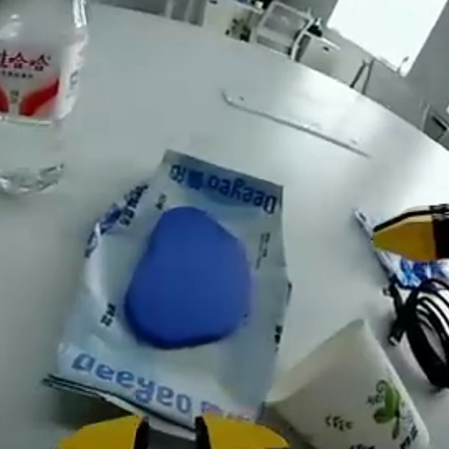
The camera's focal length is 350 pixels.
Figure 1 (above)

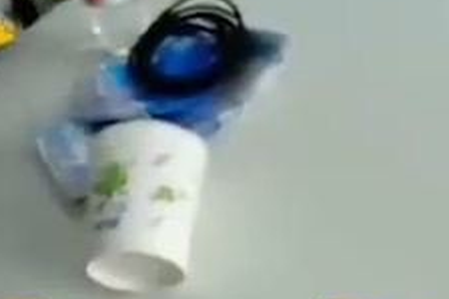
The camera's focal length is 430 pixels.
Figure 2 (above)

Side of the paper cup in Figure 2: left.
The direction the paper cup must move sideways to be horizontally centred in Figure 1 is left.
